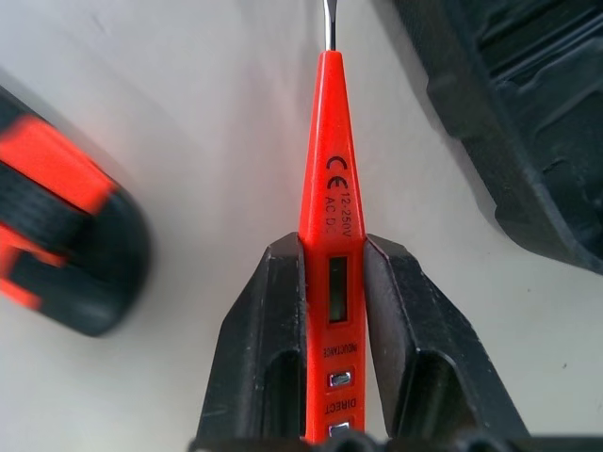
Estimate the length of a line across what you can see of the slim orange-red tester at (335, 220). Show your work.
Actual size ≈ 1.6 cm
Edges: (299, 222), (361, 219)
Size in pixels = √((361 − 299)² + (222 − 219)²) = 62 px
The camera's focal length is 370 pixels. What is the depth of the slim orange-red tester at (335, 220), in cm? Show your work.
Distance = focal length × actual size ÷ size in pixels = 370 × 1.6 ÷ 62 = 9.5 cm
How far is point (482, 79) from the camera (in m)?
0.09
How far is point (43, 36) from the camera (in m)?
0.09
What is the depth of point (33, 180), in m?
0.09
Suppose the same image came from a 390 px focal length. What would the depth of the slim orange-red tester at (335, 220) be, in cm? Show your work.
Distance = focal length × actual size ÷ size in pixels = 390 × 1.6 ÷ 62 = 10.1 cm
